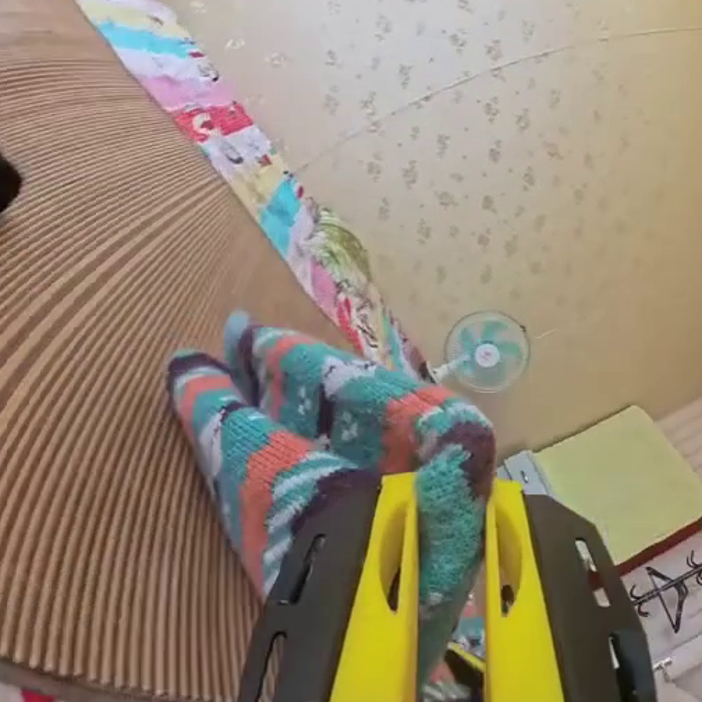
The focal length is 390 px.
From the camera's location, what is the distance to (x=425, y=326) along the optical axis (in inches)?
89.04

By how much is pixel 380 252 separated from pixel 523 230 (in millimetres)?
757

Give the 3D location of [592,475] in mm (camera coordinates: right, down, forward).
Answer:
(1796, 853, 2451)

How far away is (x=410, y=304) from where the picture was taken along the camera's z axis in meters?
2.194

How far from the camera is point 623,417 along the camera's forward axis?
103.19 inches

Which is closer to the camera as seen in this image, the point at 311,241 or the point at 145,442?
the point at 145,442

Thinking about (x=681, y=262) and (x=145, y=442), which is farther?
(x=681, y=262)

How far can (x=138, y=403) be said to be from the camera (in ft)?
1.245

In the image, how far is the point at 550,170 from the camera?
1.834 m

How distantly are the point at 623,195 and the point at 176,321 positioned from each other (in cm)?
232.0

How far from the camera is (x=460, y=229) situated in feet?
6.592

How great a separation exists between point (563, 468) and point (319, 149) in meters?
2.658

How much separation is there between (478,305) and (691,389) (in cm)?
224.3

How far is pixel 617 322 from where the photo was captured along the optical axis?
7.461 ft

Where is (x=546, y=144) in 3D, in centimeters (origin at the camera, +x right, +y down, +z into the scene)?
(87.8, -112.0, 177.2)

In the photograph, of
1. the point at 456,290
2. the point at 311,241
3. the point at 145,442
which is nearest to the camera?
the point at 145,442

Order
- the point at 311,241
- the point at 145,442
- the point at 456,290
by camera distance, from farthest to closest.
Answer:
the point at 456,290, the point at 311,241, the point at 145,442

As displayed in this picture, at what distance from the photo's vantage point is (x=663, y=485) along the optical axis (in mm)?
2106

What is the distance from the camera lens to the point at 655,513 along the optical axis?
2016mm

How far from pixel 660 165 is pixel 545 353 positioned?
4.601ft

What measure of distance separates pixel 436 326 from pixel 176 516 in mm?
2067

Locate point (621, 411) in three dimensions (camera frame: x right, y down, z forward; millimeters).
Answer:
(2157, 367, 2655)

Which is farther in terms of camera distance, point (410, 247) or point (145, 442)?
point (410, 247)
